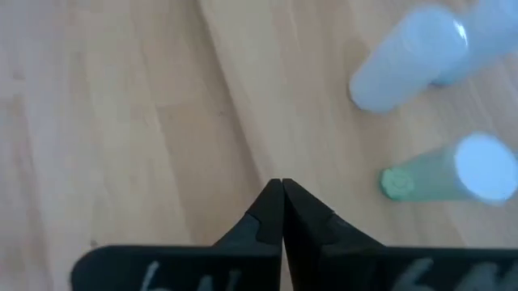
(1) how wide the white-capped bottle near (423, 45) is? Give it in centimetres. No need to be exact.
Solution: 3
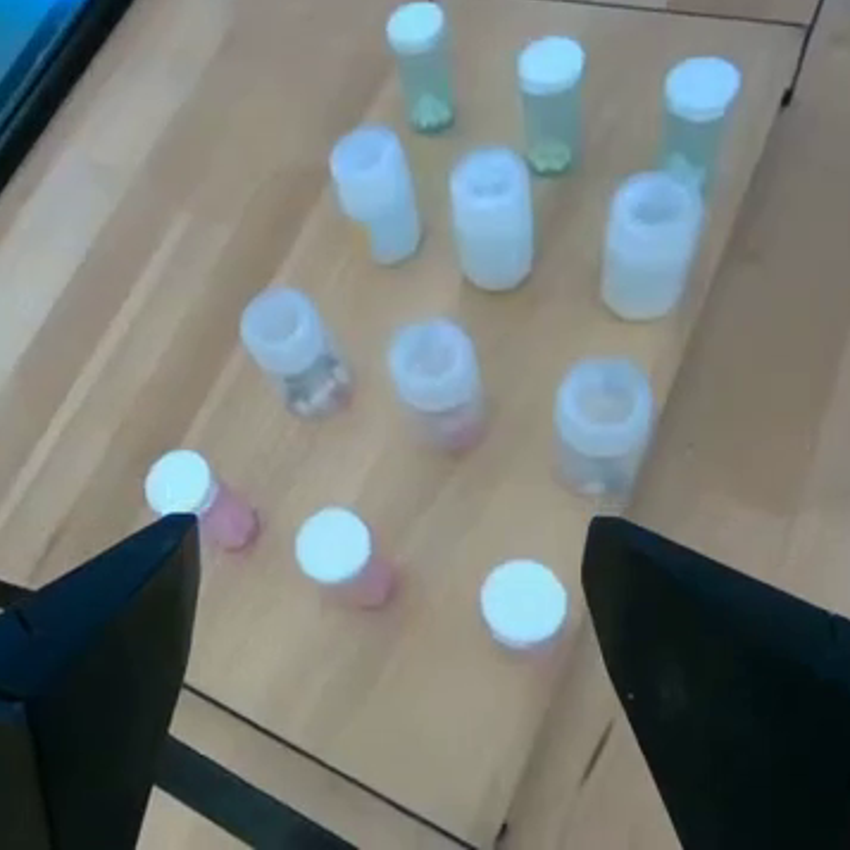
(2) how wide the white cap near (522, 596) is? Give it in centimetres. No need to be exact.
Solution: 3
